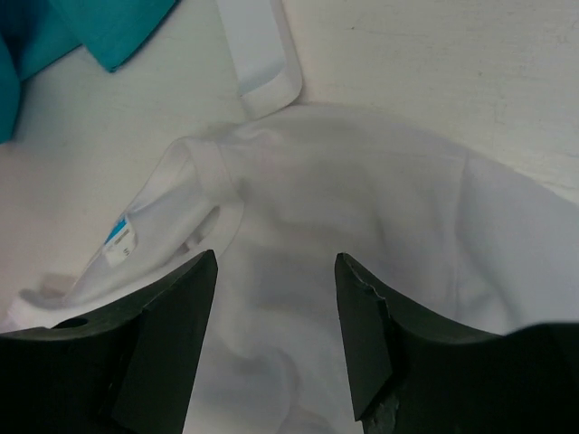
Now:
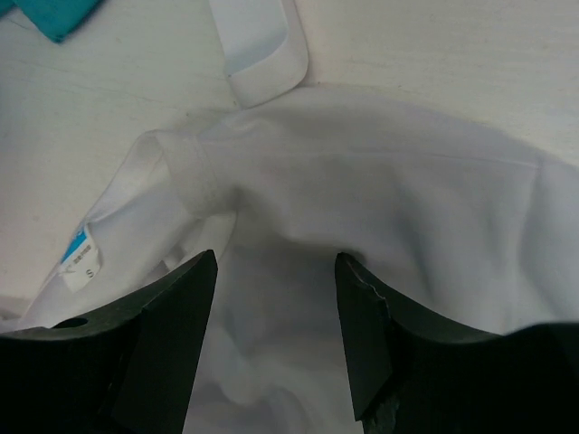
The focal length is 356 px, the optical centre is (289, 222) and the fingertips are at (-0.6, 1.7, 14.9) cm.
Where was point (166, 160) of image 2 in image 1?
[192, 160]
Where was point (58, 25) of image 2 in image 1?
[112, 59]
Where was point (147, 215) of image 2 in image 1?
[176, 205]
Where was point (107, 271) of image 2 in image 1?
[140, 250]
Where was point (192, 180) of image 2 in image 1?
[211, 175]
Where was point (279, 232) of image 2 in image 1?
[277, 217]
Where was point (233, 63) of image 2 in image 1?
[244, 86]
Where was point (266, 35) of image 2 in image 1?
[269, 65]
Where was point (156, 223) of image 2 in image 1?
[182, 210]
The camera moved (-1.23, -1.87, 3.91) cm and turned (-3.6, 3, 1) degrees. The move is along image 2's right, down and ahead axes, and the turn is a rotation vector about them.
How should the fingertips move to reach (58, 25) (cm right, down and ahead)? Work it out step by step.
Match in image 1: (112, 59)
Lens distortion: small
Corrected for the turn = (112, 59) rotated by (3.6, -3, -1) degrees = (79, 29)
Shift in x = 79 - 58 = 21 px
Pixels from centre = 79 - 289 = -210 px
Depth = (focal length × move right - pixels from centre × move ahead) / shift = (356 × (-1.23) - (-210) × 3.91) / 21 = (-437.88 - (-821.1)) / 21 = 383.22 / 21 = 18.2 cm
Right of the camera ≈ -12.0 cm
Down from the camera ≈ -10.2 cm
Offset = (right, down, depth) - fingertips = (-12.0, -10.2, 18.2) - (-0.6, 1.7, 14.9) = (-11.4, -11.9, 3.3) cm
Between the fingers? no
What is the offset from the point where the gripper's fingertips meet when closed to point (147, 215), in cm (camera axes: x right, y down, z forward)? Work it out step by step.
Match in image 1: (176, 205)
Lens distortion: small
Corrected for the turn = (176, 205) rotated by (3.6, -3, -1) degrees = (154, 184)
Shift in y = 184 - 215 = -31 px
Pixels from centre = 184 - 222 = -38 px
Depth = (focal length × move down - pixels from centre × move ahead) / shift = (356 × (-1.87) - (-38) × 3.91) / (-31) = (-665.72 - (-148.58)) / (-31) = -517.14 / (-31) = 16.7 cm
Right of the camera = (x - centre x) × depth / focal length = (147 - 289) × 16.7 / 356 = -6.7 cm
Down from the camera = (y - centre y) × depth / focal length = (215 - 222) × 16.7 / 356 = -0.3 cm
Offset = (right, down, depth) - fingertips = (-6.7, -0.3, 16.7) - (-0.6, 1.7, 14.9) = (-6.1, -2.0, 1.8) cm
Between the fingers? no
